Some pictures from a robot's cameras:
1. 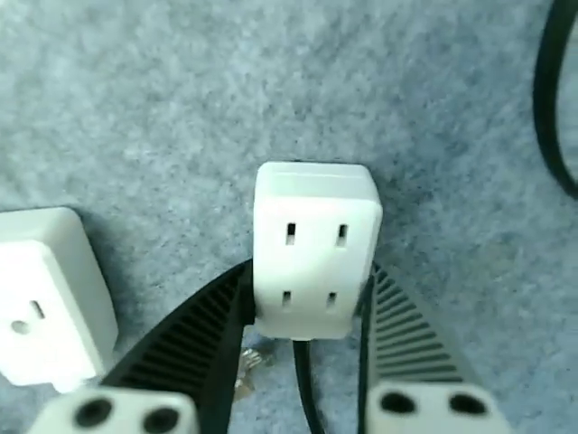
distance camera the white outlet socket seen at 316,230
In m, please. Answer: 0.096
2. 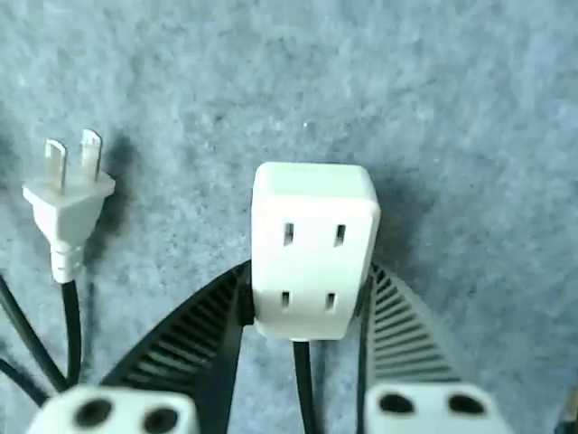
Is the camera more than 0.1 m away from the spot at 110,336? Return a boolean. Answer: True
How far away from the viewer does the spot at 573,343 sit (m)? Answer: 0.130
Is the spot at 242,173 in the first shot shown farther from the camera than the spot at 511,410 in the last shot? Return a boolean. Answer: False
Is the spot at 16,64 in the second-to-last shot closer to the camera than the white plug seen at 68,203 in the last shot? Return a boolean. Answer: True
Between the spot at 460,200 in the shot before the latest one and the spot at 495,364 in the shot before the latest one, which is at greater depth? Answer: spot at 495,364 in the shot before the latest one
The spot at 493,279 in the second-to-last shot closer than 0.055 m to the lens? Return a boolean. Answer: False
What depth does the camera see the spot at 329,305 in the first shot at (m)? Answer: 0.113
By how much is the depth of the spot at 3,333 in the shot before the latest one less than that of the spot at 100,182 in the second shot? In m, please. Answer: 0.024
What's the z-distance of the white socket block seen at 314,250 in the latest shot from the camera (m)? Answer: 0.101
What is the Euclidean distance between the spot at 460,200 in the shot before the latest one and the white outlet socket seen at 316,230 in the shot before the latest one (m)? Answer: 0.049
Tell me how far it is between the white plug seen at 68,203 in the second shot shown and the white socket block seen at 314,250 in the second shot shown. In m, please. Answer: 0.074
